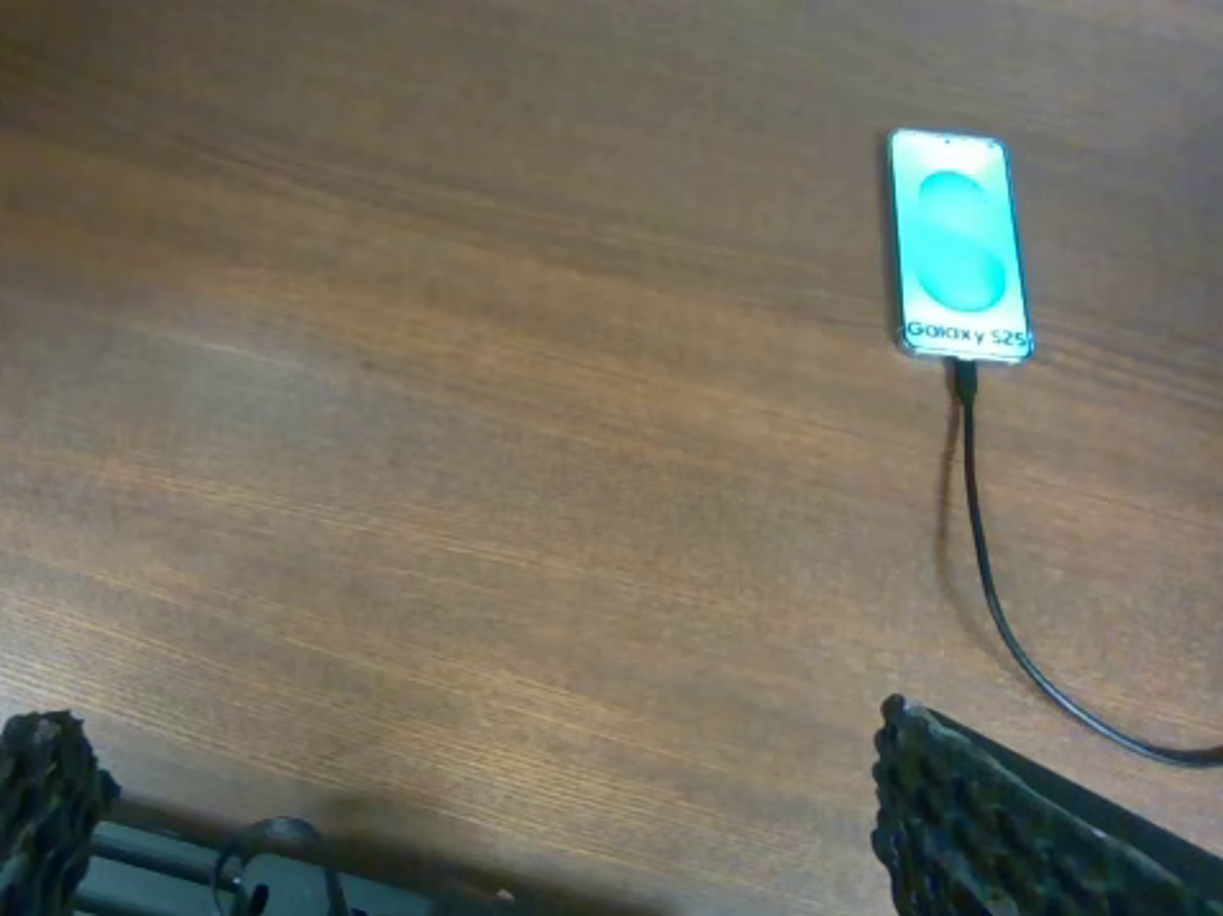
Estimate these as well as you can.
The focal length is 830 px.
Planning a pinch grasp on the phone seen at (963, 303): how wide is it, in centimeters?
7.1 cm
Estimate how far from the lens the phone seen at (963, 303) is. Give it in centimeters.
45.3 cm
